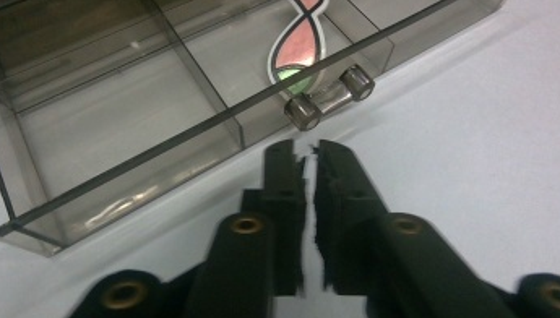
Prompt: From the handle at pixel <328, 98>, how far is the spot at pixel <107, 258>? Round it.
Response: I'd say 4 inches.

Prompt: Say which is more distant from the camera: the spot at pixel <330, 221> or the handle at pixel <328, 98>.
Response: Probably the handle at pixel <328, 98>.

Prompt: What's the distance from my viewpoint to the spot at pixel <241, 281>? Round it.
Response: Approximately 2 inches.

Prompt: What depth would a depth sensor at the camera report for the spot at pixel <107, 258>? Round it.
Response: Roughly 5 inches from the viewpoint.

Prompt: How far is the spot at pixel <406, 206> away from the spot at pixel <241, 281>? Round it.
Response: Approximately 4 inches.

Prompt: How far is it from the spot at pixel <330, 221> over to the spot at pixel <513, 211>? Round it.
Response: That's roughly 4 inches.

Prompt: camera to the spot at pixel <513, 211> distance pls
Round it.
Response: The depth is 5 inches.

